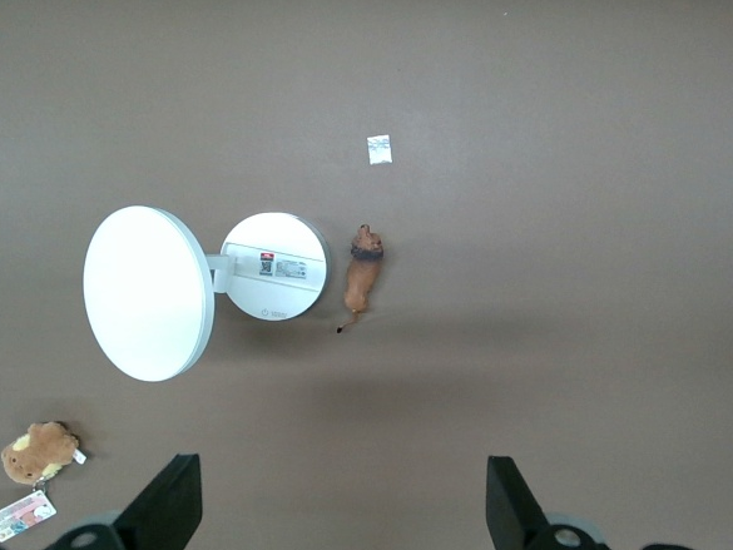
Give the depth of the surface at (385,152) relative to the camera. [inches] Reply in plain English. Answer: The depth is 21.3 inches.
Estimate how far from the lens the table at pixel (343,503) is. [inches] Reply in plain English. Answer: Roughly 23.2 inches from the viewpoint.
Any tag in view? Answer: Yes
